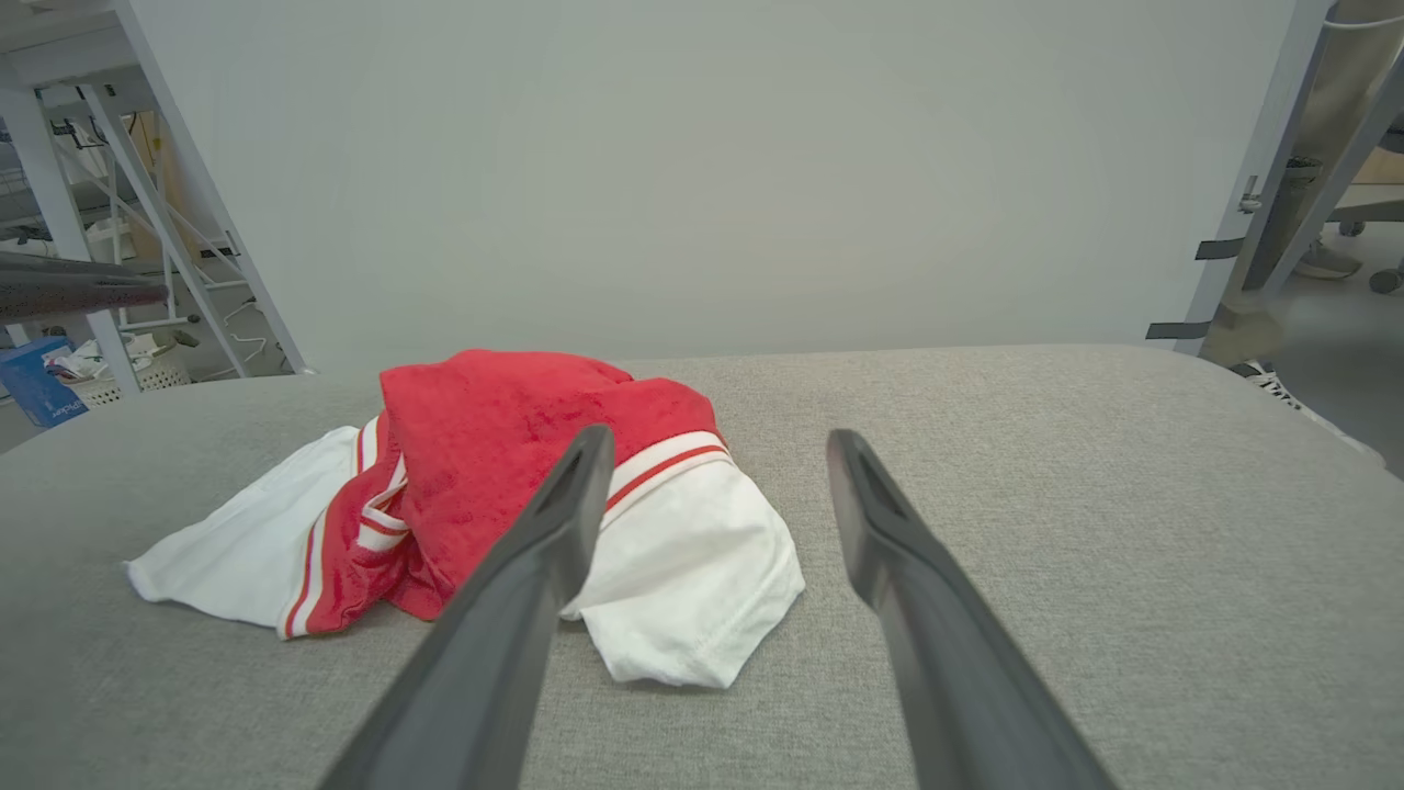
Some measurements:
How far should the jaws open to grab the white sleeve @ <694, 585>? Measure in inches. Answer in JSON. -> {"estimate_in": 3.6}
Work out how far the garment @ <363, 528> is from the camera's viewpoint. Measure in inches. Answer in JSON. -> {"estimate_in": 9.4}
